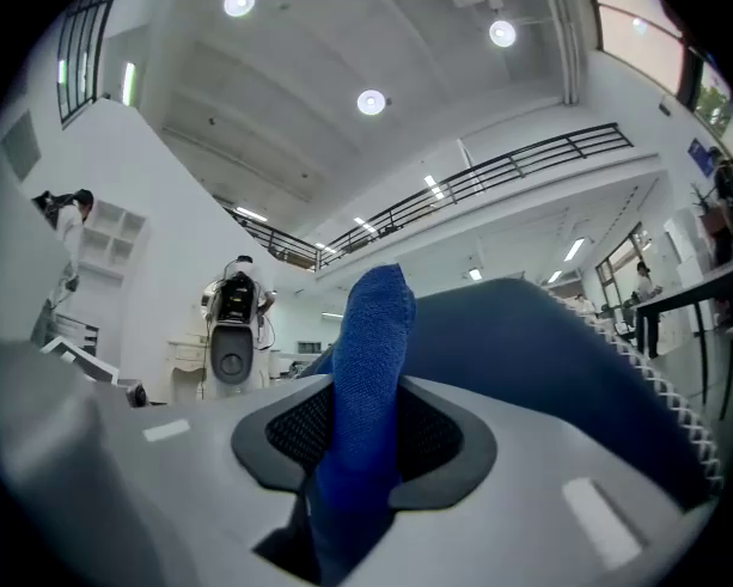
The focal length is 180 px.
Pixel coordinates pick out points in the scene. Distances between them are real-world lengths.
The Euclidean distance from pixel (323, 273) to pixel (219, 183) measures 16.6 feet.
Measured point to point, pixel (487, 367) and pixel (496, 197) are 10.0 feet apart.
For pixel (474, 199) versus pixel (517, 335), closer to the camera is pixel (517, 335).
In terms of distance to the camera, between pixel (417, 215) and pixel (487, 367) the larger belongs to pixel (417, 215).
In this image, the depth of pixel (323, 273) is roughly 14.7 feet.
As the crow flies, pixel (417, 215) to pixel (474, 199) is 4.0 feet.
